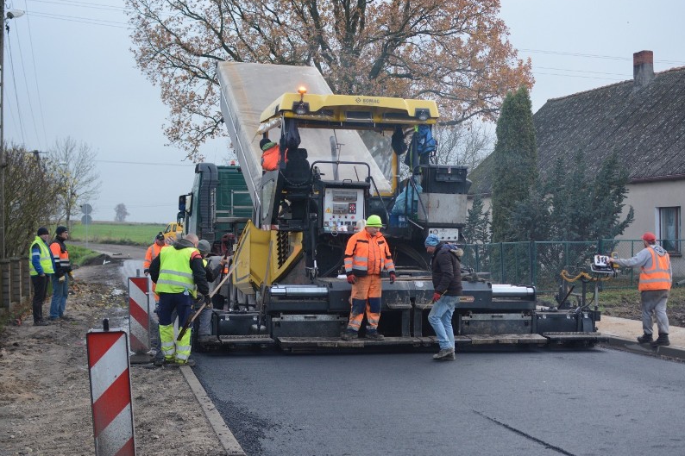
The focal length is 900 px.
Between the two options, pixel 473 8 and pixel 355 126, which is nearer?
pixel 355 126

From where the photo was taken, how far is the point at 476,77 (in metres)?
30.5

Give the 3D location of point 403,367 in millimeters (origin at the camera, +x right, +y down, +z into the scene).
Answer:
(729, 1675, 10749)

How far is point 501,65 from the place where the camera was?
1203 inches

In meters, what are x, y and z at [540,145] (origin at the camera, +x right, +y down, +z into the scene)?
(7.78, -3.25, 35.16)

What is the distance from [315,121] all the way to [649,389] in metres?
5.62

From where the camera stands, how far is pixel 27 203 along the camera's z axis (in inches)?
940

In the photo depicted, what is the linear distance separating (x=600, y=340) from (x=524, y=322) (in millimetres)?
1150

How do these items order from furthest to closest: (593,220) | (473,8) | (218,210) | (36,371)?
1. (473,8)
2. (593,220)
3. (218,210)
4. (36,371)

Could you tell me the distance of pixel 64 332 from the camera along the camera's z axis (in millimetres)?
15472

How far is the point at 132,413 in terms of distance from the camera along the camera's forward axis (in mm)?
5937

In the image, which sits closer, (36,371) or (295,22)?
(36,371)

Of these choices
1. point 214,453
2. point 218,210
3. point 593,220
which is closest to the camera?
point 214,453

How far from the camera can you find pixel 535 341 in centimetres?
1215

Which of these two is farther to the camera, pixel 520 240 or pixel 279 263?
pixel 520 240

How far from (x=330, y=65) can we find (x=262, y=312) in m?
19.5

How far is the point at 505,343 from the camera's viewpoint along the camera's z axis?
474 inches

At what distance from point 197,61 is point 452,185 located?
21165 mm

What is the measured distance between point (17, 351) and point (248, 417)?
6471 mm

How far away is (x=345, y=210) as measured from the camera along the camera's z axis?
39.0ft

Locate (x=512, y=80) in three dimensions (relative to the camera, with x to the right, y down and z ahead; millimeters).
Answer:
(5769, -5020, 30455)

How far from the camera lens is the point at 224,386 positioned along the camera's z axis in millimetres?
9363

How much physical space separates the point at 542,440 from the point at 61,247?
1273cm
